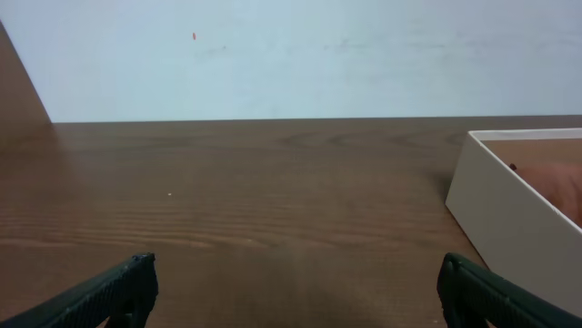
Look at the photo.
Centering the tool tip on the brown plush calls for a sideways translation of 24.0 centimeters right.
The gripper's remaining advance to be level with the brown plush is 16.5 centimeters.
